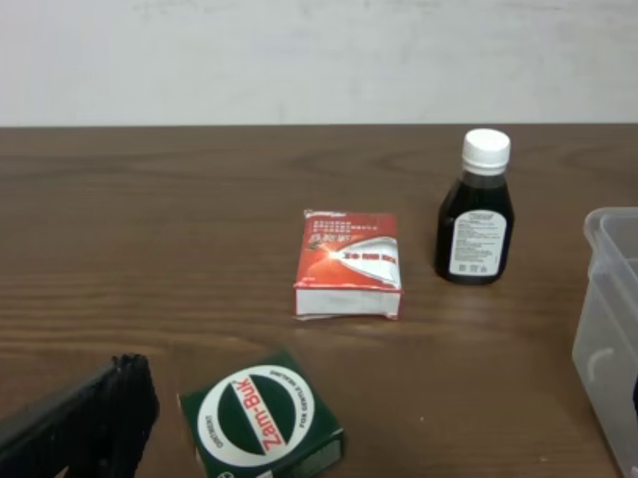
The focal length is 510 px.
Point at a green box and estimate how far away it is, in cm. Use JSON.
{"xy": [262, 422], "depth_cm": 24.2}
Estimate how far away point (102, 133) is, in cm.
56.9
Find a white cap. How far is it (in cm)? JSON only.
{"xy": [485, 141], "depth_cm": 32.7}
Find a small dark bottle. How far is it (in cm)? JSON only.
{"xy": [475, 212], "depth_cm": 34.1}
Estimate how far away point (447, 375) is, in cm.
30.3
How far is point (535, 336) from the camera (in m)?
0.33
